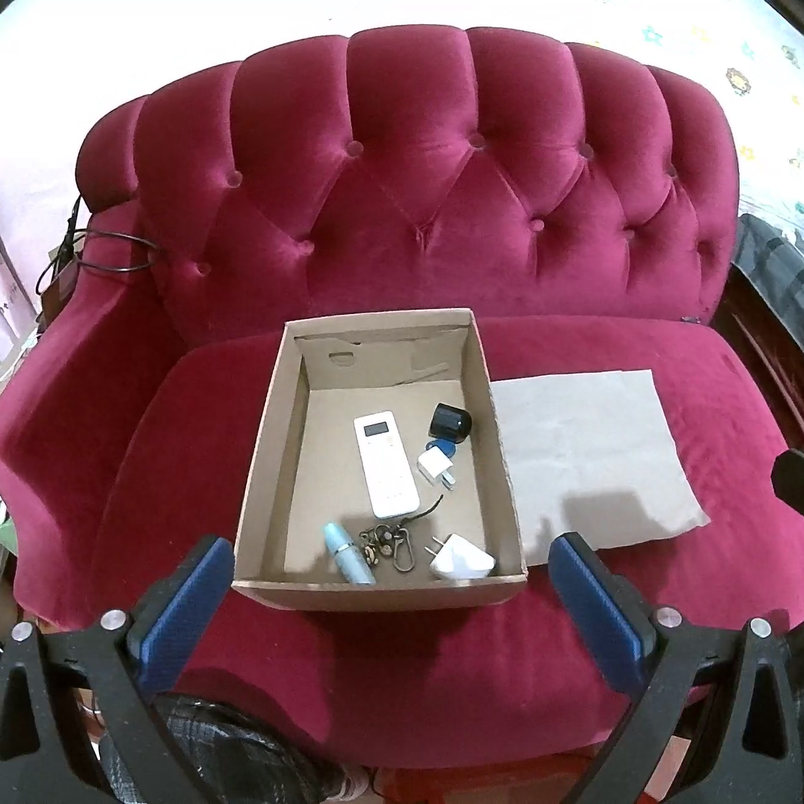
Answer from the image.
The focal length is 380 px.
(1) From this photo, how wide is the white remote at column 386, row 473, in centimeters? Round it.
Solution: Probably around 5 centimeters.
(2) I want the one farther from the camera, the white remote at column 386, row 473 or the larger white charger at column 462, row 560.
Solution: Farther: the white remote
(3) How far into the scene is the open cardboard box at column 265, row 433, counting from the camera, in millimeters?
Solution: 340 millimeters or so.
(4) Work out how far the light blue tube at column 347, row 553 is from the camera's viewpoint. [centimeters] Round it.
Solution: The depth is 35 centimeters.
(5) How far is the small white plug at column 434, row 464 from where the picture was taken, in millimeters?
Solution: Approximately 396 millimeters.
